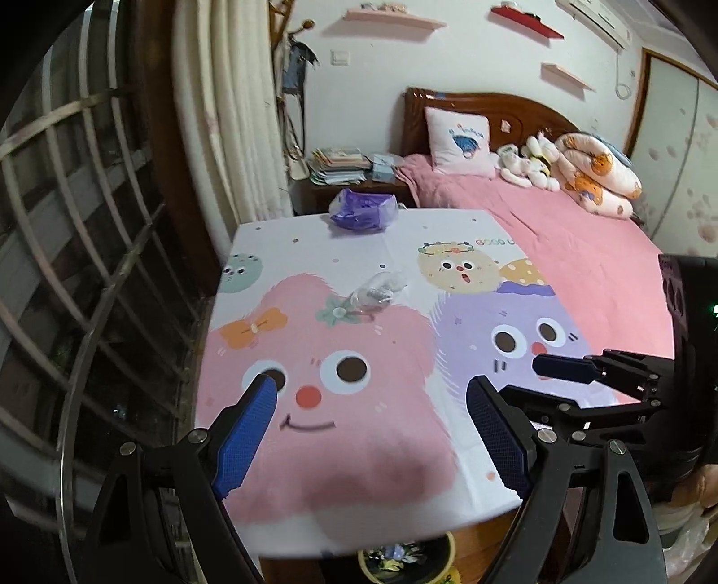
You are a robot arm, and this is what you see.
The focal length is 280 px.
**What's the camera depth reading for the crumpled purple plastic bag at (x=364, y=210)?**
58.4 cm.

**In three-dimensional space, how far apart are the cartoon tablecloth at (x=359, y=427) and the pink bed at (x=584, y=252)?**
116.1 cm.

**Say the depth of the cartoon tablecloth at (x=359, y=427).**
34.6 cm.

**Depth reading at point (x=302, y=202)?**
134.5 cm.

**The pink bed at (x=584, y=252) is how far from the camera?**
91.3 cm.

**quick check: point (x=348, y=381) or point (x=417, y=146) closer to cam?**
Point (x=348, y=381).

